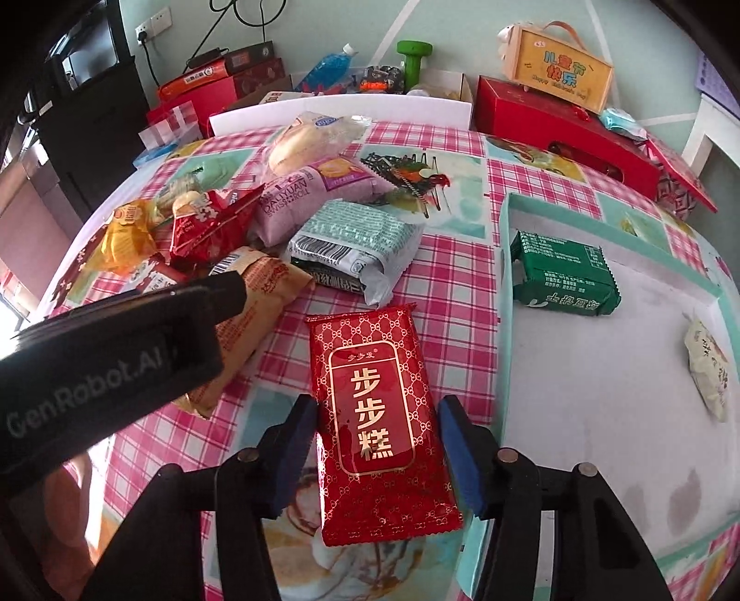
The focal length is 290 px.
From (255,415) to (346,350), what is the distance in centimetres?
5.9

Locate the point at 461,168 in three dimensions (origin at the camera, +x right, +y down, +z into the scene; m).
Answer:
(0.080, -0.147, 0.227)

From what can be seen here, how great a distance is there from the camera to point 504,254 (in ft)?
0.506

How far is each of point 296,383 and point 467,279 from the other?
0.386ft

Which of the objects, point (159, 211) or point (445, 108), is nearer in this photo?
point (159, 211)

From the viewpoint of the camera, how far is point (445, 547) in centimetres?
9.8

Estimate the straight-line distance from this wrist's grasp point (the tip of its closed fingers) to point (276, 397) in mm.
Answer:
52

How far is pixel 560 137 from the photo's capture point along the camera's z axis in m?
0.286

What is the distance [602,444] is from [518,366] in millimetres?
71

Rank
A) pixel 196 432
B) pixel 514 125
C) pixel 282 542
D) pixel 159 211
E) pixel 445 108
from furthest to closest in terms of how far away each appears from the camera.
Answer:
pixel 514 125 > pixel 445 108 > pixel 159 211 > pixel 196 432 > pixel 282 542

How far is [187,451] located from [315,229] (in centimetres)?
14.9

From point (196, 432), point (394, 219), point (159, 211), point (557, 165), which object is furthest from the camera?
point (557, 165)

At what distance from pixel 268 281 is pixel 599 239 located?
0.780ft

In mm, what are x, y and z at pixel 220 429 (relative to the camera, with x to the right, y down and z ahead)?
(-81, 54, 127)

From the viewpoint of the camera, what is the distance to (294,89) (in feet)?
1.539

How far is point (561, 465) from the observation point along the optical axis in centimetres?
10.8

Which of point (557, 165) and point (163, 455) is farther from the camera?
point (557, 165)

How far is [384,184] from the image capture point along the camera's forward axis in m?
0.189

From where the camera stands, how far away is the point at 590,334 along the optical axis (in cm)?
14.2

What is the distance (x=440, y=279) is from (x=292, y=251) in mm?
90

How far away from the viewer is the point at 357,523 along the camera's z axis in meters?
0.091

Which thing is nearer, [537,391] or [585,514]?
[585,514]

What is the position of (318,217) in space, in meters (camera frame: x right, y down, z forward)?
(-0.035, -0.067, 0.165)

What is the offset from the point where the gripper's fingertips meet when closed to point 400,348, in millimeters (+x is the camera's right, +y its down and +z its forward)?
(11, -26, 3)

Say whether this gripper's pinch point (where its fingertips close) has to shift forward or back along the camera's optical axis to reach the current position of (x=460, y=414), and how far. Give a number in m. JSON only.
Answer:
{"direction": "back", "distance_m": 0.029}

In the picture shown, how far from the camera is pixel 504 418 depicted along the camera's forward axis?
10.2 cm

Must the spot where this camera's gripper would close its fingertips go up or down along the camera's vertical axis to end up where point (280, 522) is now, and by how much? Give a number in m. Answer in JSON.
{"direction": "down", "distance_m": 0.056}
